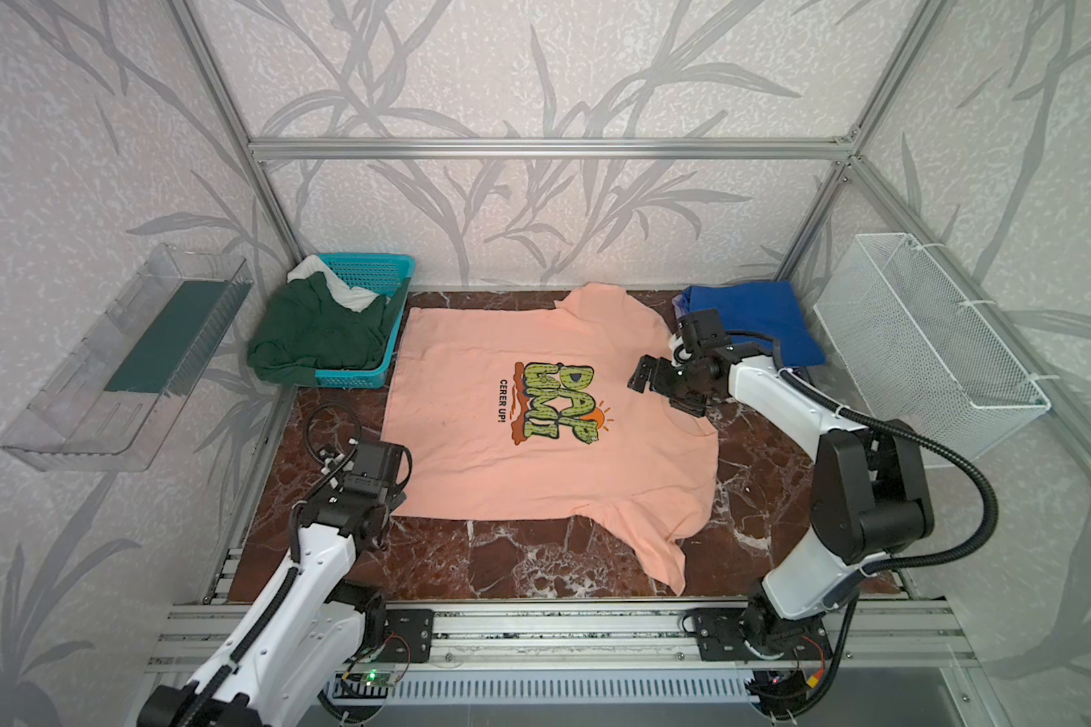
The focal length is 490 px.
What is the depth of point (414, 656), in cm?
72.8
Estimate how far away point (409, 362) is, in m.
1.094
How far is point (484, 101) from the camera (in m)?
0.921
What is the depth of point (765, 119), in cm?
95.5
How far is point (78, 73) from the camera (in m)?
0.627
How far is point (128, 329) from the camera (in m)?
0.697
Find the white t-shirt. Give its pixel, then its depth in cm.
(356, 298), 121.0 cm
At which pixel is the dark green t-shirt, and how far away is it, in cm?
(298, 331), 105.8 cm
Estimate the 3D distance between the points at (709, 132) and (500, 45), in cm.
44.7
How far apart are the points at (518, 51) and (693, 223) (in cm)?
55.7
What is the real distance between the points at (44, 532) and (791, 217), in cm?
141.3
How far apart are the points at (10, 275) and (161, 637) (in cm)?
58.6
